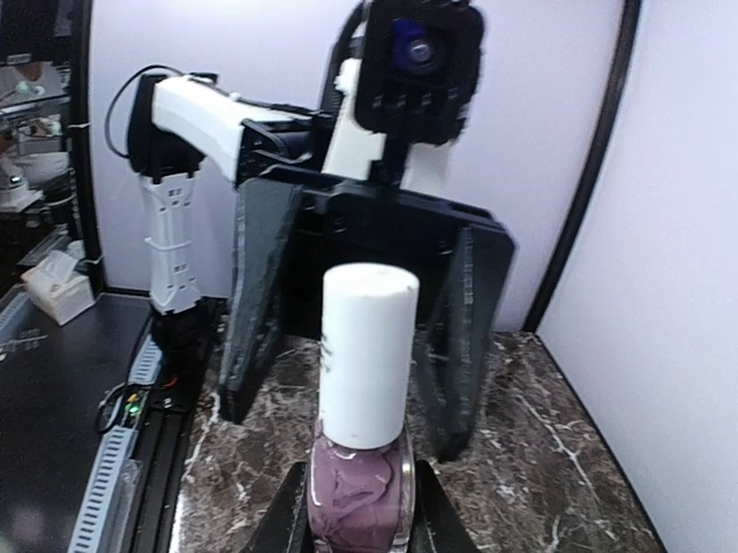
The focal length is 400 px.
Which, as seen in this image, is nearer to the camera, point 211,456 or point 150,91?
point 150,91

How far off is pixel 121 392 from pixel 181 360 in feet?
0.382

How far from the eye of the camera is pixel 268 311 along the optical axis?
0.329 feet

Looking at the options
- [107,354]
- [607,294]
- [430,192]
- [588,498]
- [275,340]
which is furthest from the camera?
[607,294]

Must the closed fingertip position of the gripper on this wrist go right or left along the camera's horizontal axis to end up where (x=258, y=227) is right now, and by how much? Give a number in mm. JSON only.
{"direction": "left", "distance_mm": 30}

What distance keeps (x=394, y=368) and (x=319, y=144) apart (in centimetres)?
19.8

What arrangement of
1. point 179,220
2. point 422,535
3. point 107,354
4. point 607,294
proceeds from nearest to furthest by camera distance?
point 422,535 → point 179,220 → point 107,354 → point 607,294

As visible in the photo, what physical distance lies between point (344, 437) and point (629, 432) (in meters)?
0.749

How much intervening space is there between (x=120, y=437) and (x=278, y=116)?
1.593 feet

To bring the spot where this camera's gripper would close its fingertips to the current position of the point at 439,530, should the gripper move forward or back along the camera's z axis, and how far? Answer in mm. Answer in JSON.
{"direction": "back", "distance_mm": 33}

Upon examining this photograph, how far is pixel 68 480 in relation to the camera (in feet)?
1.243

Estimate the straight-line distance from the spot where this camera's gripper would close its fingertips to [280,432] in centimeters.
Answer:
49.9

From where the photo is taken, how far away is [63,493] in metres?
0.362

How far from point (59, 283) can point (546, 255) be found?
1.039m

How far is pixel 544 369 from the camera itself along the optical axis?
0.766 m

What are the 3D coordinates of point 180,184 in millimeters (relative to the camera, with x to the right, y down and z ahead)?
(-215, -112, 437)

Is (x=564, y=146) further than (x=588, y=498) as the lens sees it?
Yes

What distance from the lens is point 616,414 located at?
1.992 ft

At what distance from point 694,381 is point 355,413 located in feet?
2.200

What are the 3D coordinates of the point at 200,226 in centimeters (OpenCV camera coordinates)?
(-30.9, -10.0, 72.9)

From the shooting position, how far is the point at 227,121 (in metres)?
0.275

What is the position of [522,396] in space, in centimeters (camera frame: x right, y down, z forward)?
(31.4, 22.7, 68.4)

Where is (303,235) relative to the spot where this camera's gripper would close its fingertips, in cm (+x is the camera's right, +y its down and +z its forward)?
(-2.0, -6.7, 5.2)

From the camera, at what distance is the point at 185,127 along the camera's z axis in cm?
32.9

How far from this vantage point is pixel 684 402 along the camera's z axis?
461 mm

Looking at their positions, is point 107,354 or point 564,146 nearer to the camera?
point 107,354

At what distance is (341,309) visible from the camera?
0.060m
